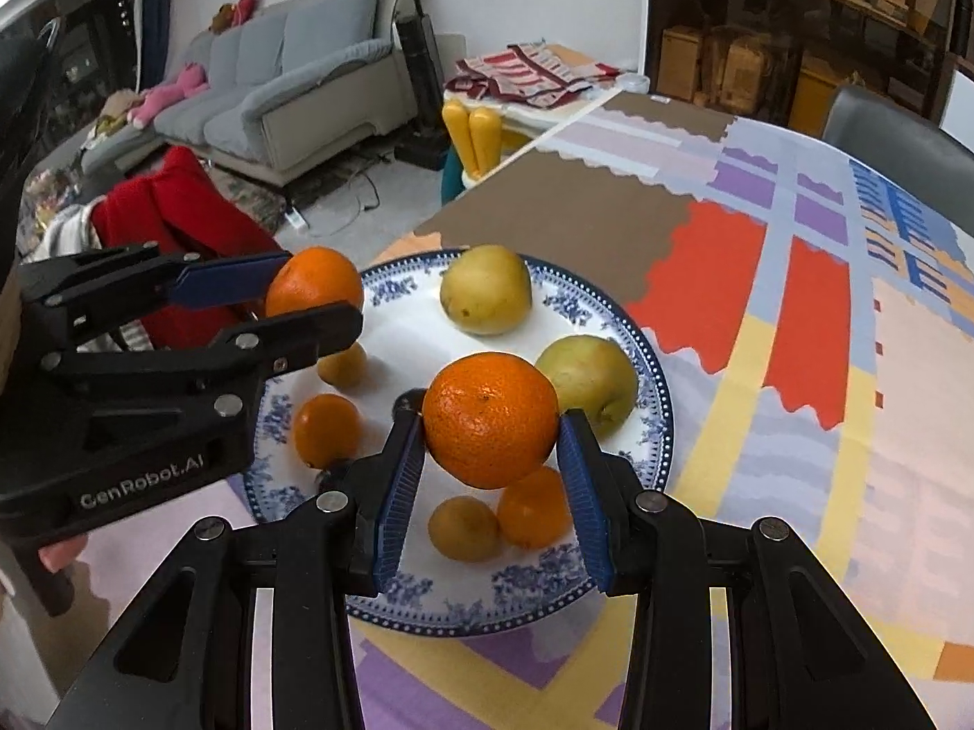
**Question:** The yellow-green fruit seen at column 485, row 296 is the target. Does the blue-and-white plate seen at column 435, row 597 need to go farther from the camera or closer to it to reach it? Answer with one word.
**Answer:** farther

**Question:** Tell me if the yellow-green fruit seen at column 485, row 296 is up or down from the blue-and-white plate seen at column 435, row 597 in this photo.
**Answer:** up

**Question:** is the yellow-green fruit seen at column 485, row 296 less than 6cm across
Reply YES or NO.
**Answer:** YES

